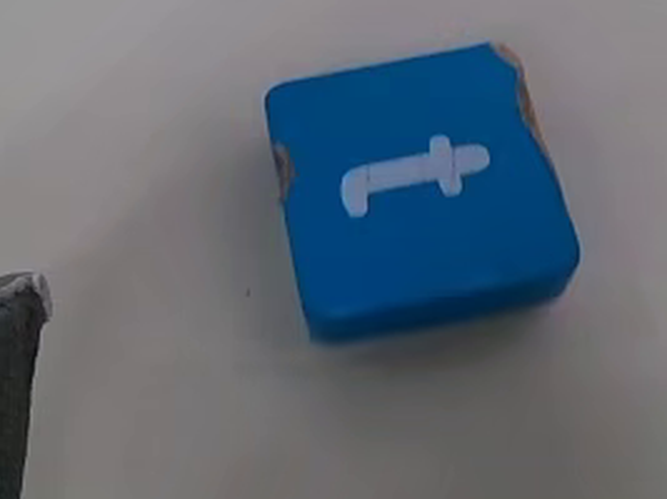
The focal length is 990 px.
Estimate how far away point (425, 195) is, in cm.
10.5
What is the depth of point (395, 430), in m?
0.106
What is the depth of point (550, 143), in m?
0.121
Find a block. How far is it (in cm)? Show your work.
Location: (420, 188)
Endpoints: (282, 217), (552, 167)
Apparent size = sqrt((552 - 282)^2 + (217 - 167)^2) = 275 px
Physical size: about 2.9 cm
Depth = focal length * physical size / apparent size = 990 * 2.9 / 275 = 10.4 cm
